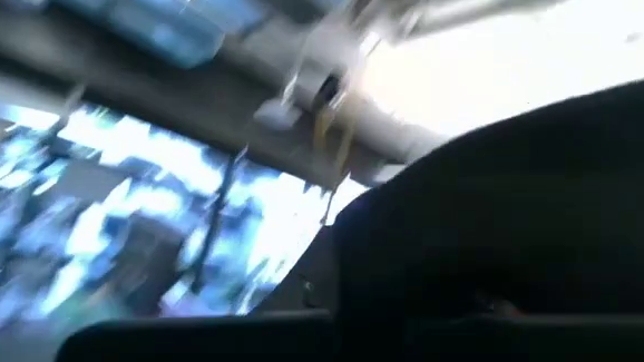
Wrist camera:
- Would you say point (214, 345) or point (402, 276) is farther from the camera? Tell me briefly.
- Point (402, 276), I'd say.
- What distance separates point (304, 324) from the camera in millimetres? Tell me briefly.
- Approximately 36 millimeters.
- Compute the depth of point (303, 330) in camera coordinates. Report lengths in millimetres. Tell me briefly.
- Somewhere near 36 millimeters.
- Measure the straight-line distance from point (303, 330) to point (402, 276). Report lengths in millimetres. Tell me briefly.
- Somewhere around 40 millimeters.
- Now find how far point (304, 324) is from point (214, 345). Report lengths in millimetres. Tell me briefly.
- Roughly 9 millimeters.
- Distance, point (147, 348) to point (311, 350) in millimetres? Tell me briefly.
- My estimate is 16 millimeters.
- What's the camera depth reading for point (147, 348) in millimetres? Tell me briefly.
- Approximately 36 millimeters.
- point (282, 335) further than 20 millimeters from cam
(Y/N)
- Y
